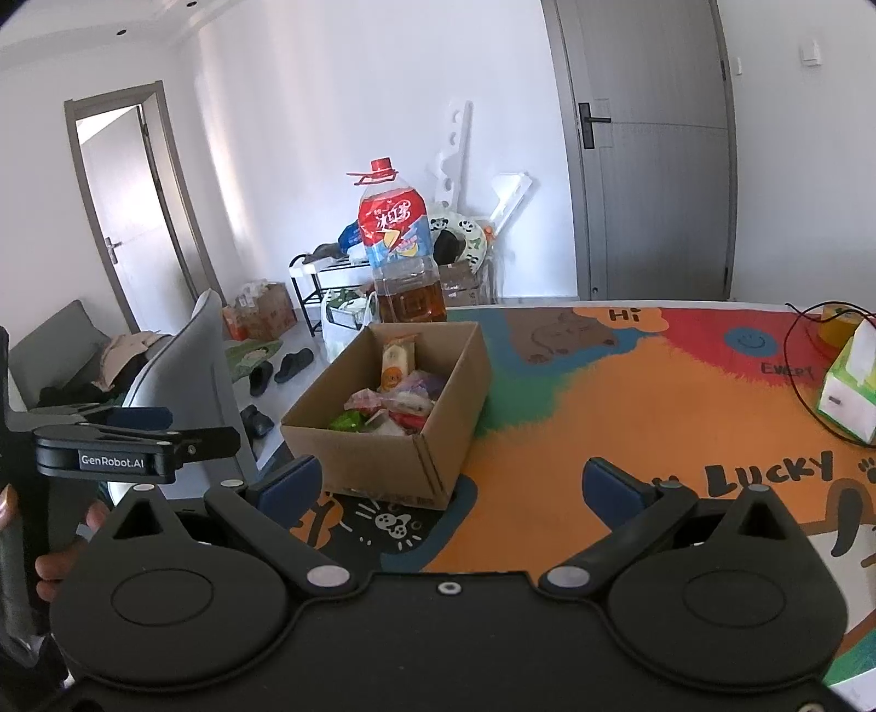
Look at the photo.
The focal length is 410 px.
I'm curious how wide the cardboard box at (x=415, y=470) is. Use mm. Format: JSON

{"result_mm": 186}

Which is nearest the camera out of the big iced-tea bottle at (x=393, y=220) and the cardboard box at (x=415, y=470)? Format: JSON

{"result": "cardboard box"}

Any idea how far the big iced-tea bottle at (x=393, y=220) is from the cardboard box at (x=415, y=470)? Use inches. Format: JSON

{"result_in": 15.6}

